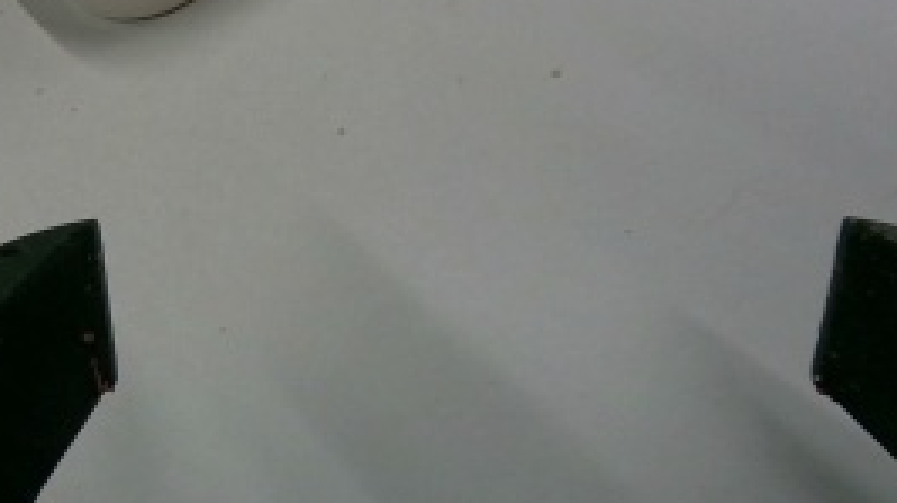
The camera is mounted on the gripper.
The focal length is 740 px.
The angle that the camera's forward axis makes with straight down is 30°.
